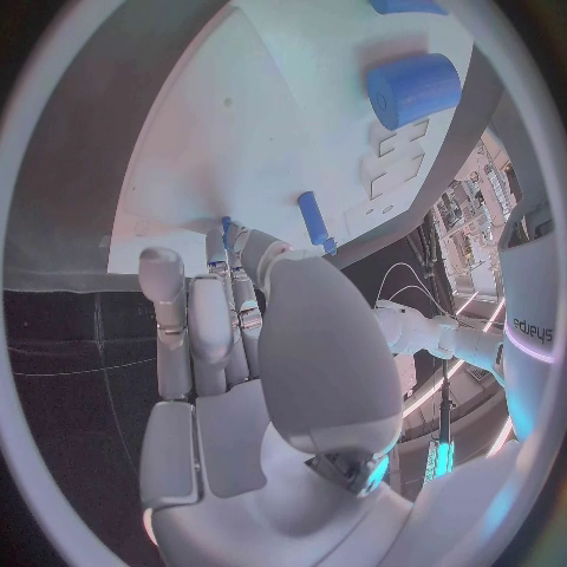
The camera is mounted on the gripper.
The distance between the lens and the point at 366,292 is 0.73 m.
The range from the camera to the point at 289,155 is 0.11 m.
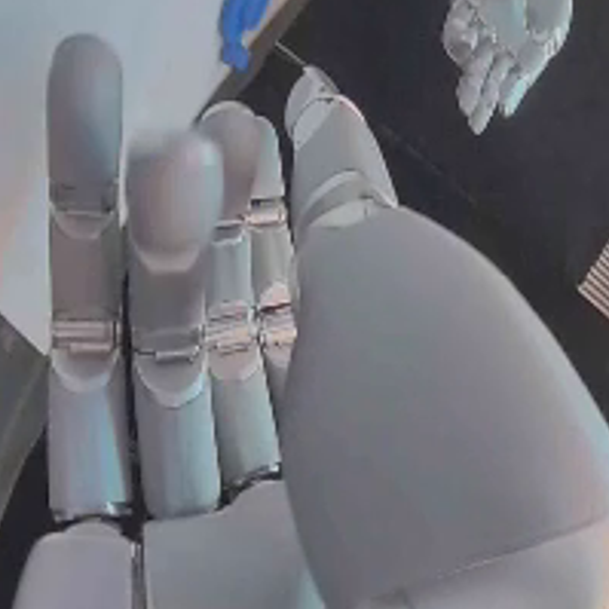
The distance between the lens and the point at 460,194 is 1.13 m.
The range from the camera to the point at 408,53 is 0.96 m.
